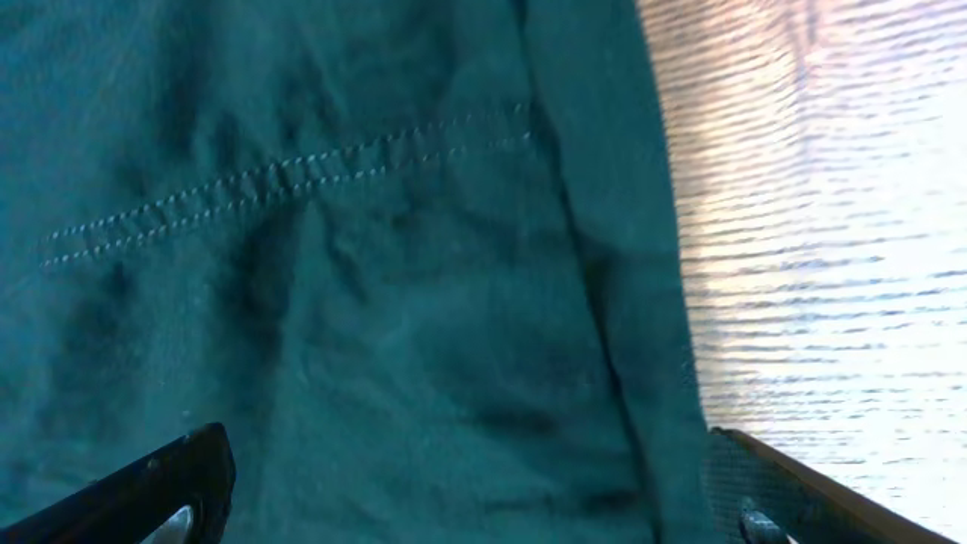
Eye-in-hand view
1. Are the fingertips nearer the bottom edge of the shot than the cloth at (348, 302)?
Yes
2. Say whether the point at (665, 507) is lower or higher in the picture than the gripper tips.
Lower
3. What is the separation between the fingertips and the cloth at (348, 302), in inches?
About 3.2 inches
